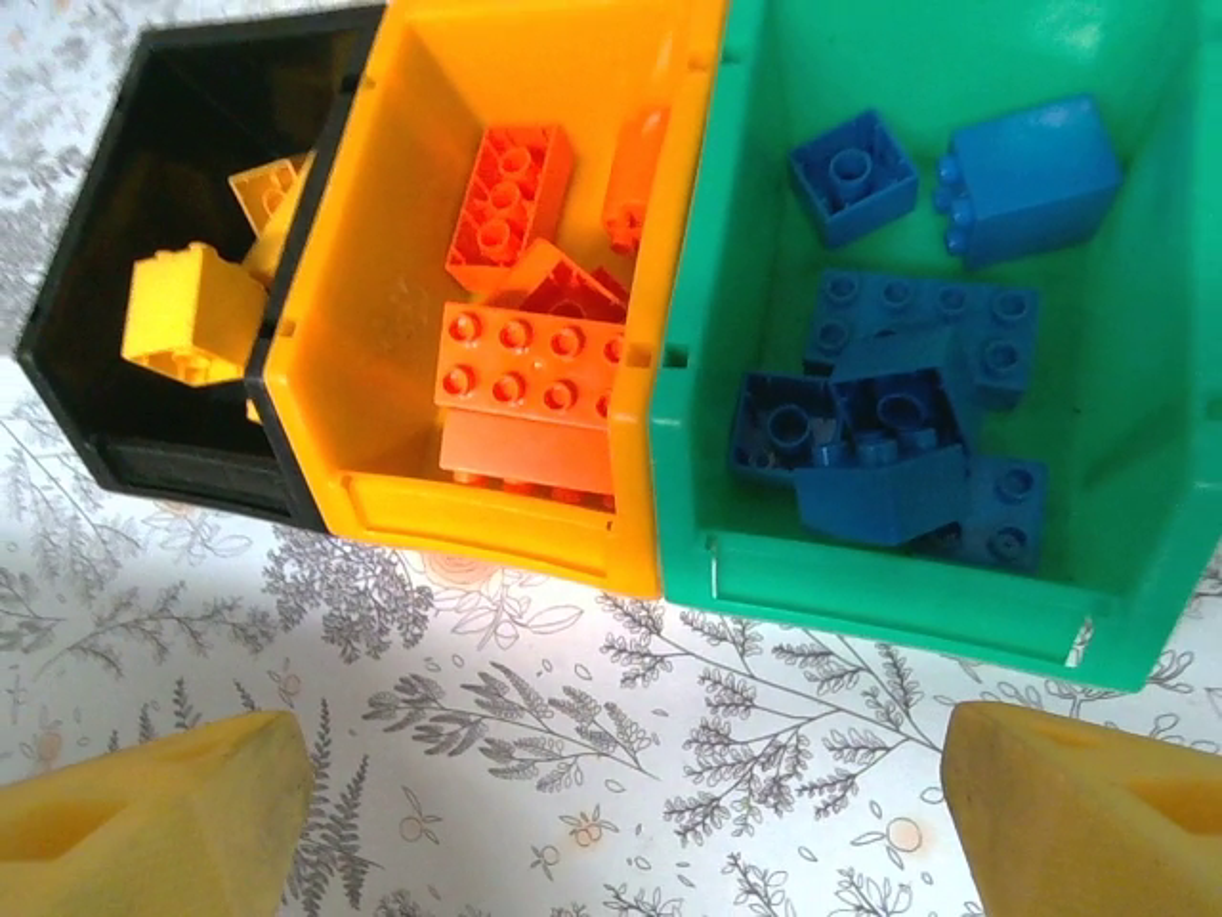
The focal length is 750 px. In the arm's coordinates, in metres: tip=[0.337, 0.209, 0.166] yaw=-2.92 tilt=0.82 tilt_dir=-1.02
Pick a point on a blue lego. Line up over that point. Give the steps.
Blue lego: at (1028, 180)
Spot straight below the gripper: (781, 722)
Offset right in the picture ≈ 0.088 m
Offset up in the picture ≈ 0.145 m
Picture right, in the arm's axes = (cos(yaw), sin(yaw)) = (cos(-2.92), sin(-2.92)) = (-0.976, -0.220)
Picture up, in the arm's axes = (-sin(yaw), cos(yaw)) = (0.220, -0.976)
Move = offset right * picture right + offset up * picture up = 0.088 * (-0.976, -0.220) + 0.145 * (0.220, -0.976) = (-0.054, -0.161) m
Target = tip + move = (0.337, 0.209) + (-0.054, -0.161) = (0.283, 0.048) m
Length of the move = sqrt((-0.054)^2 + (-0.161)^2) = 0.170 m
Lined up before moving (within 0.02 m)? 0.170 >= 0.02, so no
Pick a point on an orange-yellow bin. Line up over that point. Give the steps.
Orange-yellow bin: at (455, 67)
Spot straight below the gripper: (781, 722)
Offset right in the picture ≈ -0.087 m
Offset up in the picture ≈ 0.220 m
Picture right, in the arm's axes = (cos(yaw), sin(yaw)) = (cos(-2.92), sin(-2.92)) = (-0.976, -0.220)
Picture up, in the arm's axes = (-sin(yaw), cos(yaw)) = (0.220, -0.976)
Move = offset right * picture right + offset up * picture up = -0.087 * (-0.976, -0.220) + 0.220 * (0.220, -0.976) = (0.133, -0.196) m
Target = tip + move = (0.337, 0.209) + (0.133, -0.196) = (0.470, 0.013) m
Length of the move = sqrt(0.133^2 + (-0.196)^2) = 0.237 m
Lined up before moving (within 0.02 m)? 0.237 >= 0.02, so no
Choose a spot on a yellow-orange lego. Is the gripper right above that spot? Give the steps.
Yellow-orange lego: at (193, 306)
Spot straight below the gripper: (781, 722)
Offset right in the picture ≈ -0.184 m
Offset up in the picture ≈ 0.141 m
Picture right, in the arm's axes = (cos(yaw), sin(yaw)) = (cos(-2.92), sin(-2.92)) = (-0.976, -0.220)
Picture up, in the arm's axes = (-sin(yaw), cos(yaw)) = (0.220, -0.976)
Move = offset right * picture right + offset up * picture up = -0.184 * (-0.976, -0.220) + 0.141 * (0.220, -0.976) = (0.211, -0.097) m
Target = tip + move = (0.337, 0.209) + (0.211, -0.097) = (0.548, 0.112) m
Length of the move = sqrt(0.211^2 + (-0.097)^2) = 0.232 m
Lined up (within 0.02 m)? 0.232 >= 0.02, so no
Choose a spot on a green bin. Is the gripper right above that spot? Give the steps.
Green bin: at (1121, 405)
Spot straight below the gripper: (781, 722)
Offset right in the picture ≈ 0.097 m
Offset up in the picture ≈ 0.074 m
Picture right, in the arm's axes = (cos(yaw), sin(yaw)) = (cos(-2.92), sin(-2.92)) = (-0.976, -0.220)
Picture up, in the arm's axes = (-sin(yaw), cos(yaw)) = (0.220, -0.976)
Move = offset right * picture right + offset up * picture up = 0.097 * (-0.976, -0.220) + 0.074 * (0.220, -0.976) = (-0.078, -0.094) m
Target = tip + move = (0.337, 0.209) + (-0.078, -0.094) = (0.259, 0.115) m
Length of the move = sqrt((-0.078)^2 + (-0.094)^2) = 0.122 m
Lined up (within 0.02 m)? 0.122 >= 0.02, so no
